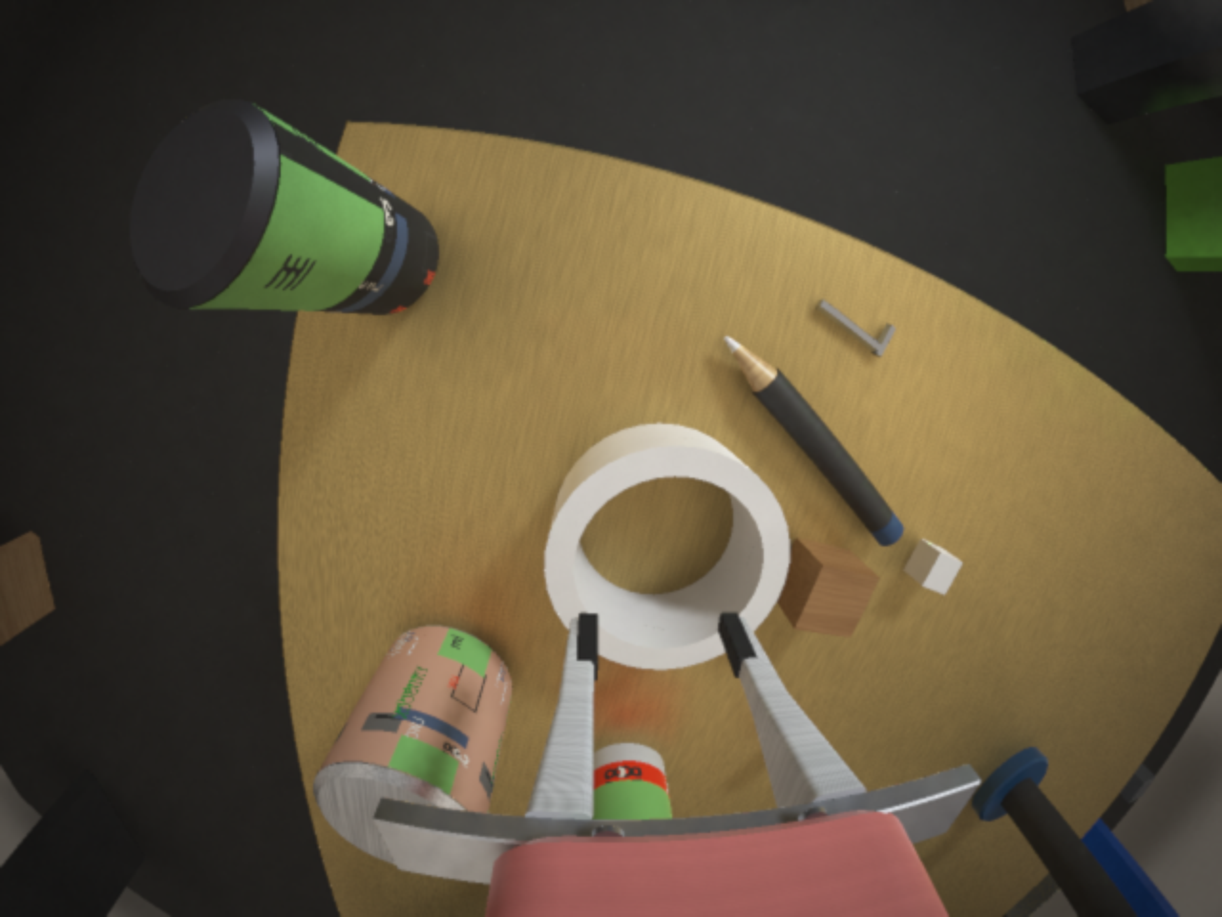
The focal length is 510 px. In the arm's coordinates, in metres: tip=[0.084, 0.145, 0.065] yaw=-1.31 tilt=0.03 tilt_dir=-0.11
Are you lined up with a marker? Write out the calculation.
Marker: pixel (820, 444)
Spot straight below the gripper: (634, 513)
Gap right in the image: about 0.082 m
Gap up in the image: about 0.039 m
Image right, in the arm's axes = (cos(yaw), sin(yaw)) = (cos(-1.31), sin(-1.31)) = (0.258, -0.966)
Image up, in the arm's axes = (-sin(yaw), cos(yaw)) = (0.966, 0.258)
Move = gap right * image right + gap up * image up = 0.082 * (0.258, -0.966) + 0.039 * (0.966, 0.258) = (0.059, -0.069) m
New position = tip + move = (0.084, 0.145) + (0.059, -0.069) = (0.143, 0.076) m
Distance to move = sqrt(0.059^2 + (-0.069)^2) = 0.091 m
Lined up (within 0.02 m)? 0.091 >= 0.02, so no
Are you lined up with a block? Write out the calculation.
Block: pixel (825, 589)
Spot straight below the gripper: (634, 513)
Gap right in the image: about 0.087 m
Gap up in the image: about -0.025 m
Image right, in the arm's axes = (cos(yaw), sin(yaw)) = (cos(-1.31), sin(-1.31)) = (0.258, -0.966)
Image up, in the arm's axes = (-sin(yaw), cos(yaw)) = (0.966, 0.258)
Move = gap right * image right + gap up * image up = 0.087 * (0.258, -0.966) + (-0.025) * (0.966, 0.258) = (-0.002, -0.090) m
New position = tip + move = (0.084, 0.145) + (-0.002, -0.090) = (0.082, 0.055) m
Distance to move = sqrt((-0.002)^2 + (-0.090)^2) = 0.090 m
Lined up (within 0.02 m)? 0.090 >= 0.02, so no
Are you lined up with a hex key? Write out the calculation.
Hex key: pixel (856, 329)
Spot straight below the gripper: (634, 513)
Gap right in the image: about 0.102 m
Gap up in the image: about 0.094 m
Image right, in the arm's axes = (cos(yaw), sin(yaw)) = (cos(-1.31), sin(-1.31)) = (0.258, -0.966)
Image up, in the arm's axes = (-sin(yaw), cos(yaw)) = (0.966, 0.258)
Move = gap right * image right + gap up * image up = 0.102 * (0.258, -0.966) + 0.094 * (0.966, 0.258) = (0.117, -0.074) m
New position = tip + move = (0.084, 0.145) + (0.117, -0.074) = (0.201, 0.071) m
Distance to move = sqrt(0.117^2 + (-0.074)^2) = 0.138 m
Lined up (within 0.02 m)? 0.138 >= 0.02, so no
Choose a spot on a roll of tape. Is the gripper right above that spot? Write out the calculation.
Roll of tape: pixel (694, 606)
Spot straight below the gripper: (634, 513)
Gap right in the image: about 0.028 m
Gap up in the image: about -0.039 m
Image right, in the arm's axes = (cos(yaw), sin(yaw)) = (cos(-1.31), sin(-1.31)) = (0.258, -0.966)
Image up, in the arm's axes = (-sin(yaw), cos(yaw)) = (0.966, 0.258)
Move = gap right * image right + gap up * image up = 0.028 * (0.258, -0.966) + (-0.039) * (0.966, 0.258) = (-0.030, -0.037) m
New position = tip + move = (0.084, 0.145) + (-0.030, -0.037) = (0.054, 0.108) m
Distance to move = sqrt((-0.030)^2 + (-0.037)^2) = 0.048 m
Lined up (within 0.02 m)? 0.048 >= 0.02, so no
